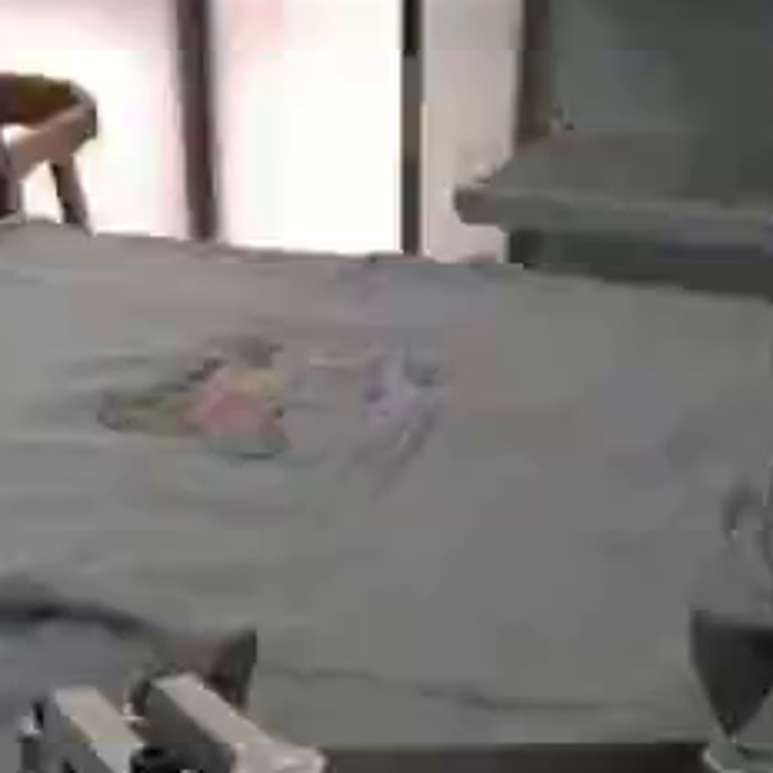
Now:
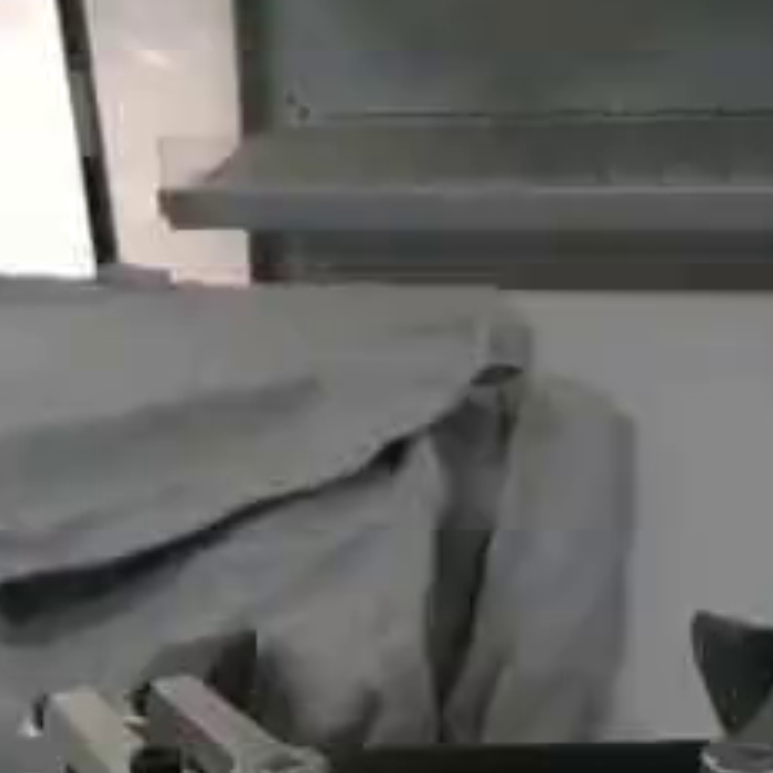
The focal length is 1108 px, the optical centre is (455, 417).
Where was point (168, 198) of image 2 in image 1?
[463, 196]
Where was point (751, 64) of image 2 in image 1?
out of view
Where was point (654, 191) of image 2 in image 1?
out of view
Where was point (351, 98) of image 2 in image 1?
[614, 119]
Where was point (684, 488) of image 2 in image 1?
out of view
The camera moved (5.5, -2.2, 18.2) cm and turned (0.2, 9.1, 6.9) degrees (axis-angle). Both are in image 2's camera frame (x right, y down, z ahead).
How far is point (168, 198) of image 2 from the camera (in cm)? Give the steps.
Match in image 1: (463, 196)
Lens distortion: small
Corrected for the turn = (463, 196) rotated by (-0.2, -9.1, -6.9) degrees = (259, 208)
Disparity in x = 259 − 168 = 91 px
Pixels from centre = 259 − 455 = -196 px
Depth = (focal length × move right − pixels from centre × move ahead) ÷ disparity = (1108 × 5.5 − (-196) × 18.2) ÷ 91 = (6094 − (-3567.2)) ÷ 91 = 9661.2 ÷ 91 = 106.2 cm
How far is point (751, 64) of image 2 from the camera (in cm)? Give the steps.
Match in image 1: out of view, so can't triangulate
Depth ≈ 129.9 cm
